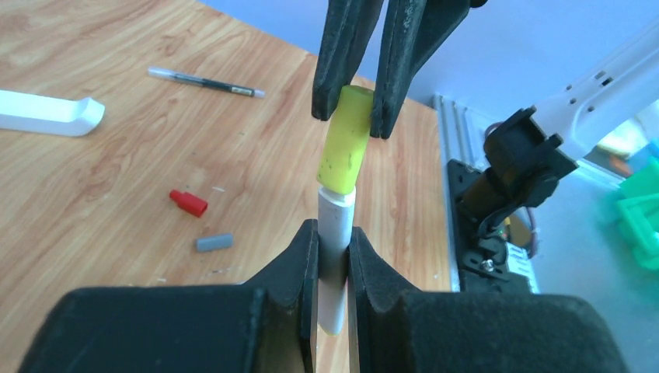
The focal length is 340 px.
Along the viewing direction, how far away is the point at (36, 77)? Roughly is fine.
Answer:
0.34 metres or so.
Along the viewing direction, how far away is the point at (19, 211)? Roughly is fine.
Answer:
0.26 metres or so.
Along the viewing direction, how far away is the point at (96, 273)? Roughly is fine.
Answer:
0.25 metres or so.
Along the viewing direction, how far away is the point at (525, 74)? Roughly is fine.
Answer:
0.63 metres or so.
